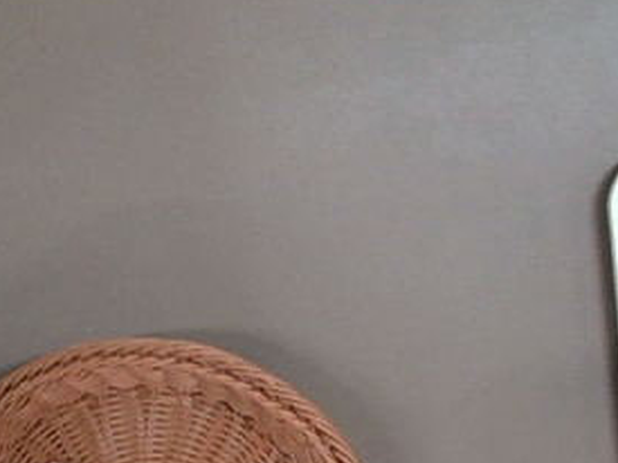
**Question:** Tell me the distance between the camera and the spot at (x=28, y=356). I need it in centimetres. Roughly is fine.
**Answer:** In camera coordinates, the spot at (x=28, y=356) has a depth of 54 cm.

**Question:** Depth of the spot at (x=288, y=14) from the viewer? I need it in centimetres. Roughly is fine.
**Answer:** The spot at (x=288, y=14) appears at a camera distance of 55 cm.

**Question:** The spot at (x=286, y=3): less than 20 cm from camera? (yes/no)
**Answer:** no

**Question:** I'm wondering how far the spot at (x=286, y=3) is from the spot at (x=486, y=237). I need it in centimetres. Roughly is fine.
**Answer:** The segment joining the spot at (x=486, y=237) and the spot at (x=286, y=3) has a length of 19 cm.

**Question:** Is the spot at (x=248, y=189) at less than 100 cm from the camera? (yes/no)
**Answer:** yes

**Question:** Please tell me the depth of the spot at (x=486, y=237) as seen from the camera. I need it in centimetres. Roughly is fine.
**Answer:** In this image, the depth of the spot at (x=486, y=237) is roughly 56 cm.

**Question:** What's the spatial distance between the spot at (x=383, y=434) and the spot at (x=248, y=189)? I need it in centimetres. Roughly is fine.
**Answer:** As the crow flies, the spot at (x=383, y=434) to the spot at (x=248, y=189) is 18 cm.

